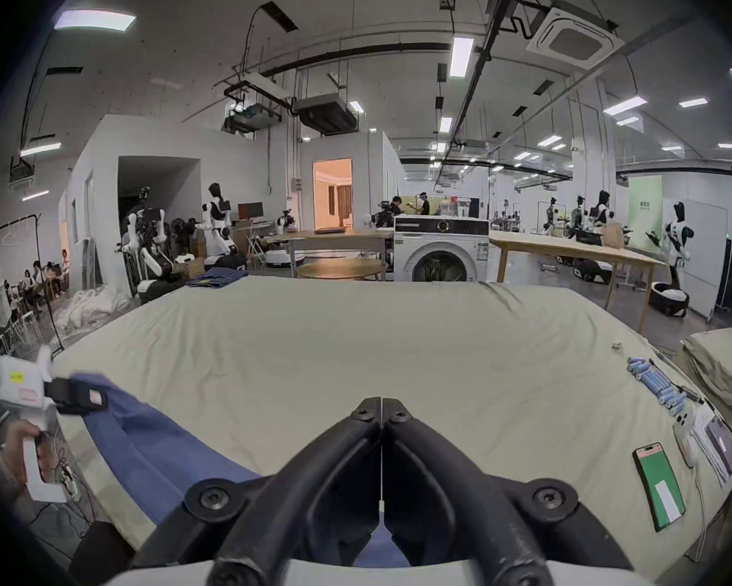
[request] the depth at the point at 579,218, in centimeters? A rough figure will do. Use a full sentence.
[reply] Seen from the camera, the point at 579,218 lies at a depth of 353cm.
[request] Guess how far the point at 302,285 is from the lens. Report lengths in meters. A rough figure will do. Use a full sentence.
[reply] The point at 302,285 has a depth from the camera of 1.06m.
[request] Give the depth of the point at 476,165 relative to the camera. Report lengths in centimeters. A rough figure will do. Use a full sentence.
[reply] The point at 476,165 sits 689cm from the camera.
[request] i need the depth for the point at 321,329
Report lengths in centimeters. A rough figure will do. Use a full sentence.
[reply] The point at 321,329 has a depth from the camera of 65cm.
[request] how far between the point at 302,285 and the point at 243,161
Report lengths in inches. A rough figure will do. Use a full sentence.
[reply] distance from the point at 302,285 to the point at 243,161 is roughly 226in
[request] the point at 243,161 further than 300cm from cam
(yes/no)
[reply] Yes.
